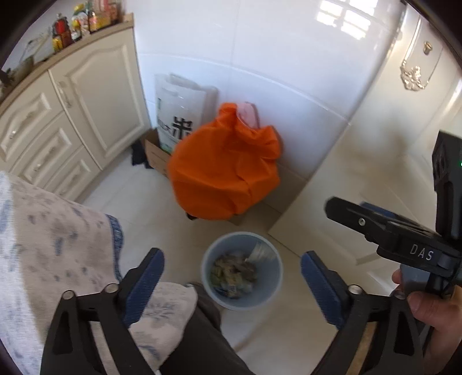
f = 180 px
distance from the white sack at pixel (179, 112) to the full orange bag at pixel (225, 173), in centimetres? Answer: roughly 27.8 centimetres
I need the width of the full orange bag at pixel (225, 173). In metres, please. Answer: roughly 0.378 metres
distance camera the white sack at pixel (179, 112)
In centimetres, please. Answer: roughly 55.9 centimetres
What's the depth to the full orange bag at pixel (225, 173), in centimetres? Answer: roughly 55.2 centimetres
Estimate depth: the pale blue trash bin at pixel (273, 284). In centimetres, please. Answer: roughly 53.2 centimetres
